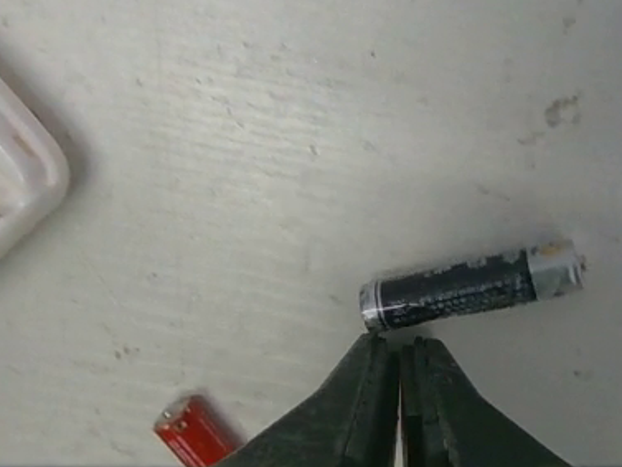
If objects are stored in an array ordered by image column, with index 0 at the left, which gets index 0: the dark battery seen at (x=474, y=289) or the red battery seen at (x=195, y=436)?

The red battery.

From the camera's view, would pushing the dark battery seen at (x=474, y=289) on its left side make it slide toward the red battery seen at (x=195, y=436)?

No.

